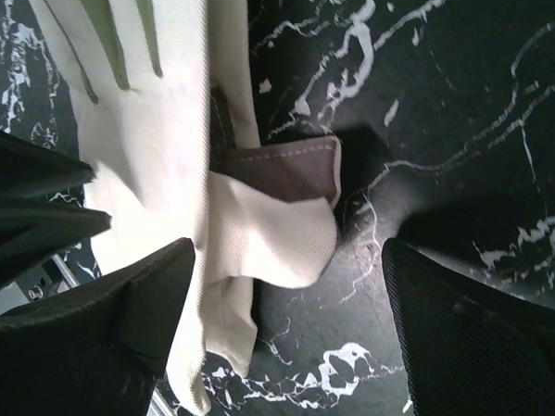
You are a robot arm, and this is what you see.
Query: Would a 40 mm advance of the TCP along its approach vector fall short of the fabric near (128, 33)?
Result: yes
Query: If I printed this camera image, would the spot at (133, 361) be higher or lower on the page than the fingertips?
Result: lower
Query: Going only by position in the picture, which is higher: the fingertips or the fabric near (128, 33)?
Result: the fabric near (128, 33)
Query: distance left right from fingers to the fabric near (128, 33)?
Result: 72 mm to the left
